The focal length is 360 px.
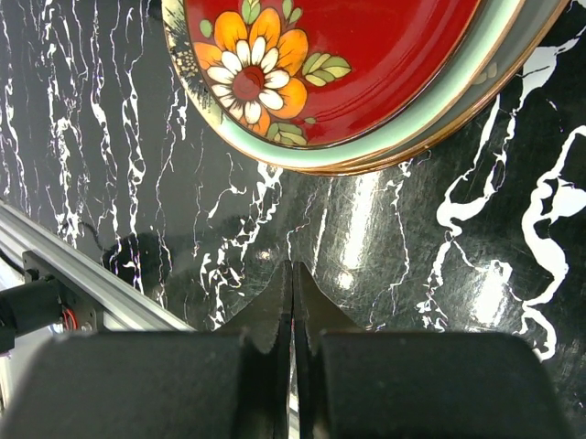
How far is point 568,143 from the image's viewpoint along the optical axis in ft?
0.518

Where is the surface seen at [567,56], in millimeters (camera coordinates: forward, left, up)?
(152, -116, 72)

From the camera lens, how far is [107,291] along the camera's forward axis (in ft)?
1.389

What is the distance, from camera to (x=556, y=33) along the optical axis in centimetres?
15.3

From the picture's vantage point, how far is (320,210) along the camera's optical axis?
0.237 meters

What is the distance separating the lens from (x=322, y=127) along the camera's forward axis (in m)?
0.171

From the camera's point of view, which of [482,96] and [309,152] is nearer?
[482,96]

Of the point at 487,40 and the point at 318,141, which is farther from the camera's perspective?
the point at 318,141

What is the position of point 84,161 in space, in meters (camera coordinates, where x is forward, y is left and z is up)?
(0.391, 0.233, 0.068)

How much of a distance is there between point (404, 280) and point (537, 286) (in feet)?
0.221

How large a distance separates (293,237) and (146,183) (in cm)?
17.0

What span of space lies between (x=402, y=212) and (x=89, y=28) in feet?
1.118

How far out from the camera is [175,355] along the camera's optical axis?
33 mm

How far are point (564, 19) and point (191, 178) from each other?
255 millimetres

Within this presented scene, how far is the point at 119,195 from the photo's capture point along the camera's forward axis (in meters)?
0.367

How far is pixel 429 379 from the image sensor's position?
0.031m

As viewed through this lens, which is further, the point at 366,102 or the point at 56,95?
the point at 56,95

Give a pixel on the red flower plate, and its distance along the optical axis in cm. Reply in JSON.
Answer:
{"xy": [348, 55], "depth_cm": 16.4}
